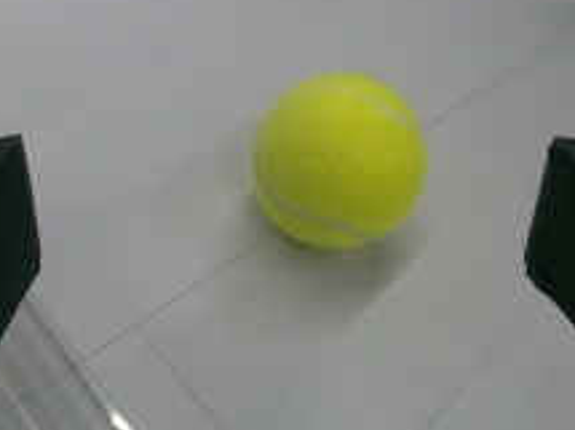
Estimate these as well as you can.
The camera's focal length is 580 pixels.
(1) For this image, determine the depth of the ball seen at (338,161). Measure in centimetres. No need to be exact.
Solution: 20 centimetres
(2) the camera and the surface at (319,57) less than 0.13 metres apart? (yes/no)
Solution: no
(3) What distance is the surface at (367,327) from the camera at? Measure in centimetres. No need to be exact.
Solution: 22 centimetres
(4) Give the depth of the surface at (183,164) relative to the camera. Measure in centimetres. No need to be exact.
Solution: 25 centimetres
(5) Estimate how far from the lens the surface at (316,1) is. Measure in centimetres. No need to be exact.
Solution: 36 centimetres
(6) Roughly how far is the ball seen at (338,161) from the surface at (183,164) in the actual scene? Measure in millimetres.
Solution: 85 millimetres
